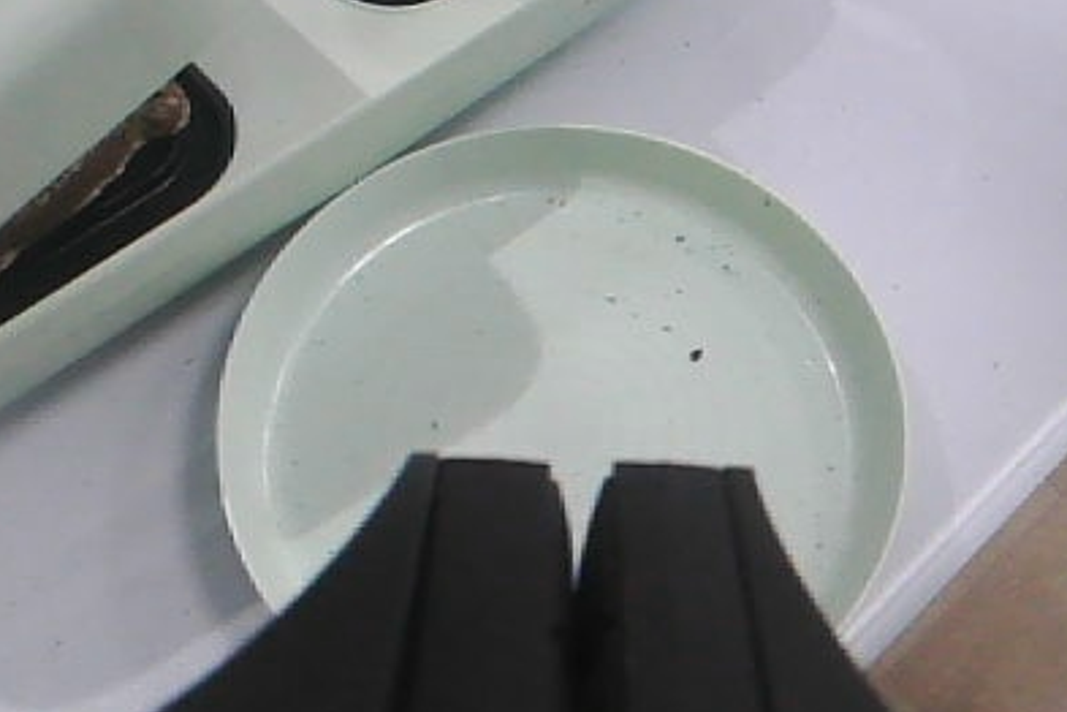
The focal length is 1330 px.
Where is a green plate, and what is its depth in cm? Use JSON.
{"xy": [576, 300], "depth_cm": 39.2}
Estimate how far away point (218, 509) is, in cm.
35.6
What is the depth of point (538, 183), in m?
0.41
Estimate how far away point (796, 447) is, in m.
0.37
